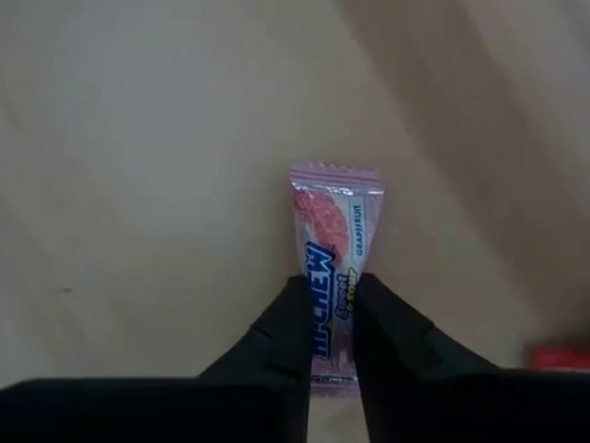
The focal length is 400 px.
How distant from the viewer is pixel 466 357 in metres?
0.063

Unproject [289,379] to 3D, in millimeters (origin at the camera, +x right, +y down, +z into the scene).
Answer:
(-1, 23, 58)

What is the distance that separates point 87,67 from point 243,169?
0.172 ft

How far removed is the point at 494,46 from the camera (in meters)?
0.105

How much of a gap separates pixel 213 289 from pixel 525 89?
9.9cm

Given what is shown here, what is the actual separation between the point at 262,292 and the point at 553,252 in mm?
79

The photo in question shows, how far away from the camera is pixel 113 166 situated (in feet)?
0.366

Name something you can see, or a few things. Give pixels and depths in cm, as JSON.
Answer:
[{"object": "pink grapefruit candy", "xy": [332, 257], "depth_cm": 9.9}]

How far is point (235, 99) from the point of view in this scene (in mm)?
109

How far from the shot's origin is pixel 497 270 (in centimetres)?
10.9

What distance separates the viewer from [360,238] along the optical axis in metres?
0.101

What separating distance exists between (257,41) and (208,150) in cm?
3.2

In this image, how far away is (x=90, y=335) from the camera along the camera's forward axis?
0.116m

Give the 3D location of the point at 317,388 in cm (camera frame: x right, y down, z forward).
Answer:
(0.6, 4.2, 10.0)

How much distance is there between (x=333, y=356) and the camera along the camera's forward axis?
9.8cm
